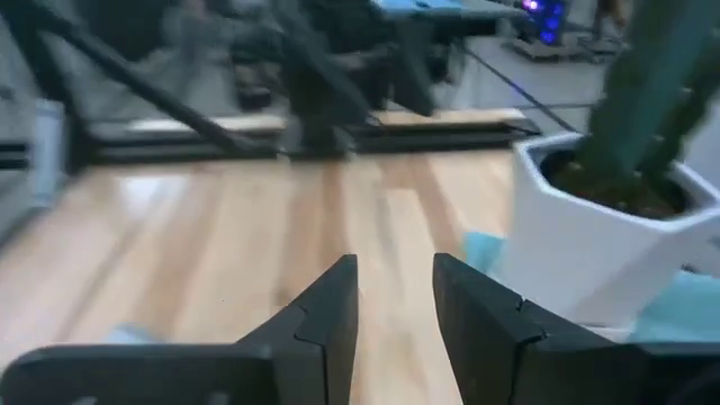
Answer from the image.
[request] When the teal cloth at x=678, y=318 is dragged toward the photo's centre, which side of it trails, right or left?
[reply] Right.
[request] Pushing the white pot at x=591, y=259 leftward: does that bring it nearer the image centre?
[reply] Yes.
